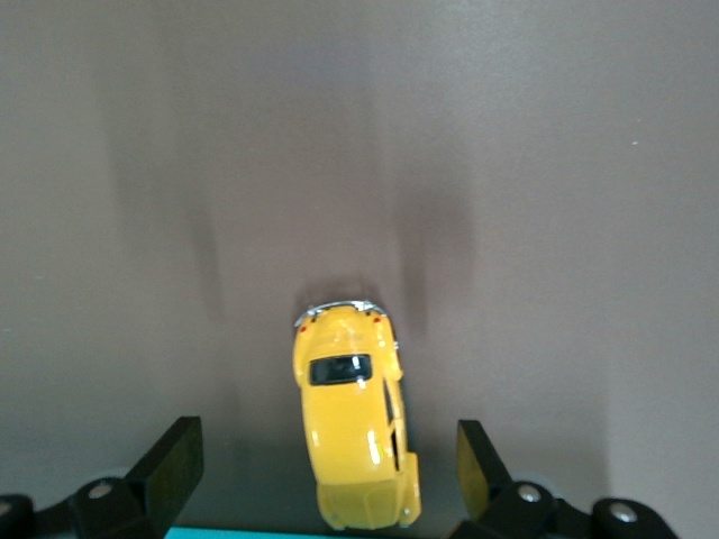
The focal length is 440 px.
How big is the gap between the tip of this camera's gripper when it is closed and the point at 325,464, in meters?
0.017

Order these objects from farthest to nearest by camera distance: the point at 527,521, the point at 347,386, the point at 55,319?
the point at 55,319 > the point at 347,386 > the point at 527,521

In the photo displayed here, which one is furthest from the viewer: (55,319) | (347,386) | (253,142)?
(55,319)

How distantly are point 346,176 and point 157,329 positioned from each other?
0.381ft

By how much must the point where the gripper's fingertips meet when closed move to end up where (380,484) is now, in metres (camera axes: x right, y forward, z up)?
(0.018, 0.006, -0.024)

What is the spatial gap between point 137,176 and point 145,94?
36 millimetres

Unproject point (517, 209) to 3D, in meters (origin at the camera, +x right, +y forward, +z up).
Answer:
(0.066, 0.185, 0.026)

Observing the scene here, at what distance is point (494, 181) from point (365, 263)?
6.6 centimetres

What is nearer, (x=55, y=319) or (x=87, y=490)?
(x=87, y=490)

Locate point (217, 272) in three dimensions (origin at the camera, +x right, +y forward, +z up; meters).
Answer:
(-0.067, 0.201, 0.000)

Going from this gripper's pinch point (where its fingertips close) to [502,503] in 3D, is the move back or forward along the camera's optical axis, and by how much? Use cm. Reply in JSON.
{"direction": "back", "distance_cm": 6.3}

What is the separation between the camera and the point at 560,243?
18.6cm

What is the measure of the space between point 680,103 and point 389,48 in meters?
0.119

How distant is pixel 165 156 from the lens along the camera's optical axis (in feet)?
0.635

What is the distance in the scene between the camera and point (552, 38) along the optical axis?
0.173 m

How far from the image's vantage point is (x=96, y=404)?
0.218 meters

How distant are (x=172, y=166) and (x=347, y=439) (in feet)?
0.458

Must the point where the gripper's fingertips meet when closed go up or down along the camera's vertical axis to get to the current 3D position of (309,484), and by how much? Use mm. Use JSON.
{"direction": "down", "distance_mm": 47}

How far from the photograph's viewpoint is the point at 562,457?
20.3 centimetres

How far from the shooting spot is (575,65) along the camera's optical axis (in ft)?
0.570

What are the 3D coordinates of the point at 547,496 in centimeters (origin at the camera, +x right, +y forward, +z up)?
(4.4, 10.2, -5.3)

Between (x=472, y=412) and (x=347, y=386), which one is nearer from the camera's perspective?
(x=347, y=386)

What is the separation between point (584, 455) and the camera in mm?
202

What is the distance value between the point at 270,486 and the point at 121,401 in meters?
0.086

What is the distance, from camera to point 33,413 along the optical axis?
0.728ft

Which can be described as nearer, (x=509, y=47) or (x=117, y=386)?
(x=509, y=47)

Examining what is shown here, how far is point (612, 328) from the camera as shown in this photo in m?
0.191
